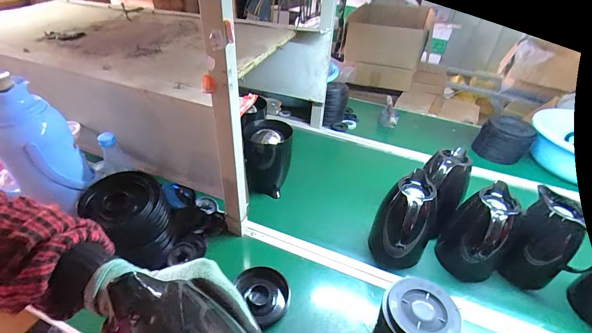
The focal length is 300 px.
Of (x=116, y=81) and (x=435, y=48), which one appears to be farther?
(x=435, y=48)

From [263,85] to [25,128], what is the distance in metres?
0.713

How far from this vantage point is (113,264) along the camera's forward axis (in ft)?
0.964

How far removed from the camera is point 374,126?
1.173 meters

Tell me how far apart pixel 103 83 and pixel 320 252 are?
25.00 inches

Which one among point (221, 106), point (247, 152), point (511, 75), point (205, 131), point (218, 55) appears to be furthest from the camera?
point (511, 75)

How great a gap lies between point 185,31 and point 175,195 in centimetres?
51.0

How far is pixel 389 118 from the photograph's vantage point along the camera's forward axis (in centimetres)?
111.4

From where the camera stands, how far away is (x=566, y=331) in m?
0.596

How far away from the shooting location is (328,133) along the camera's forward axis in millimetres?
1123

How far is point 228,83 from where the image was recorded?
515mm

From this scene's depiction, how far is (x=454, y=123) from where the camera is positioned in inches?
46.62

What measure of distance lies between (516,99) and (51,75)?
2.479 metres

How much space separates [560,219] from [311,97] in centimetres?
73.9

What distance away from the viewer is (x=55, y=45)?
870 millimetres

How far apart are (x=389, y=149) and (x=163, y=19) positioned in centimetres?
89.6

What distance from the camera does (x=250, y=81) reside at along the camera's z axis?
1118 mm

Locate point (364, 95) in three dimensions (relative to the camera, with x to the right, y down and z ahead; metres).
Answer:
(0.394, -0.408, 1.741)

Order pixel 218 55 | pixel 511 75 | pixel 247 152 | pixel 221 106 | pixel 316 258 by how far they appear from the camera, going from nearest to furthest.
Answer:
pixel 218 55 < pixel 221 106 < pixel 316 258 < pixel 247 152 < pixel 511 75

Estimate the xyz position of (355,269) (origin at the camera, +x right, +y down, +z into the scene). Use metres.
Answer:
(0.133, 0.231, 0.678)

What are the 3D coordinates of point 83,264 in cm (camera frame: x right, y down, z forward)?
(-20.6, 9.5, 29.3)

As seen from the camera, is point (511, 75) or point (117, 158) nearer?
point (117, 158)

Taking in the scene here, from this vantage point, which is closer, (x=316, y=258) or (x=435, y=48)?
(x=316, y=258)
